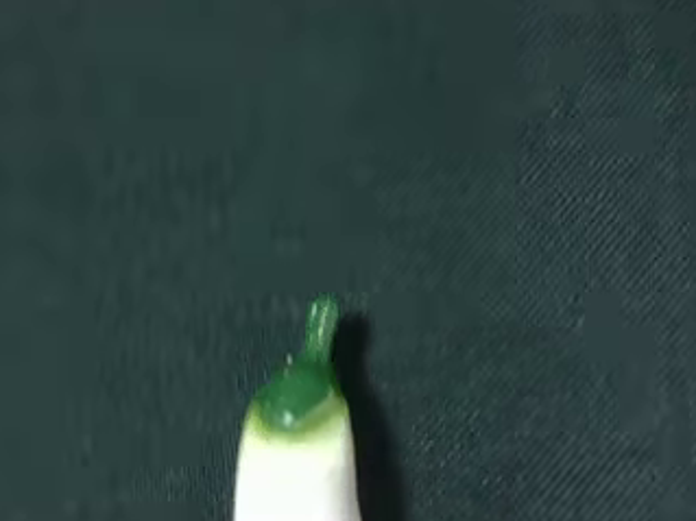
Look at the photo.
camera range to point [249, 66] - 38.1 centimeters.
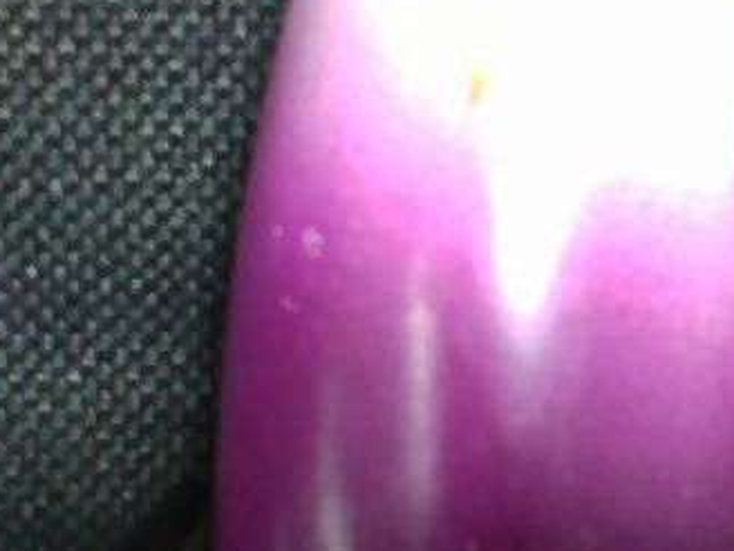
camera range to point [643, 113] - 8.8 centimeters.
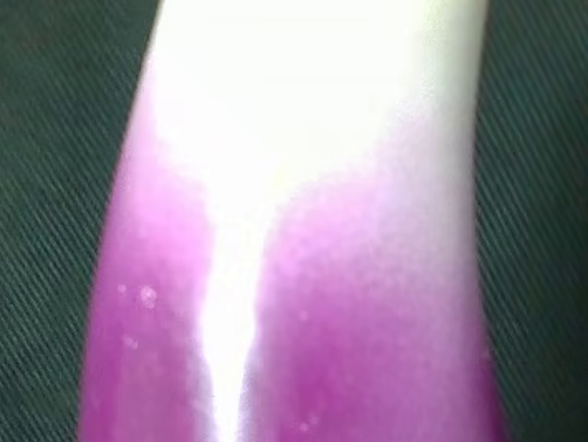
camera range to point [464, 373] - 9.1 centimeters.
